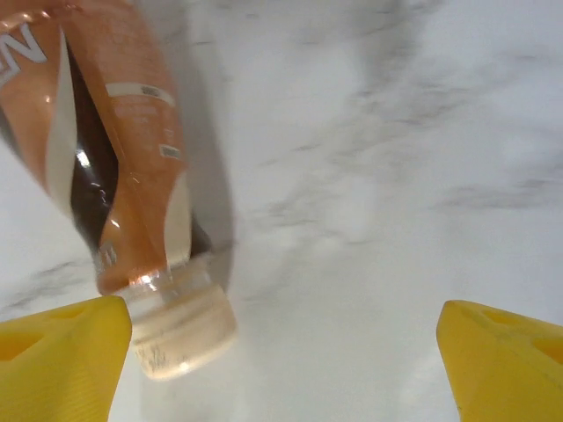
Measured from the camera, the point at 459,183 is 0.148m away.
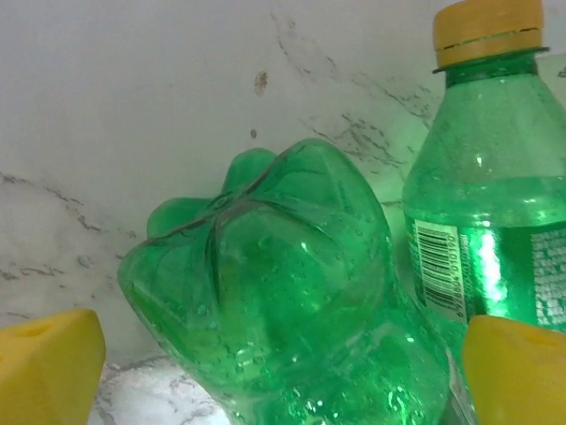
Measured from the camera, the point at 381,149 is 0.154m away.
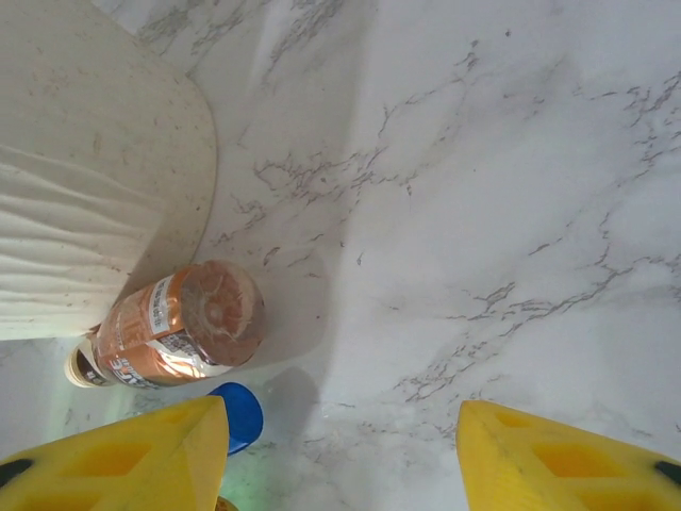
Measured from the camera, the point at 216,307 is 0.204m away.
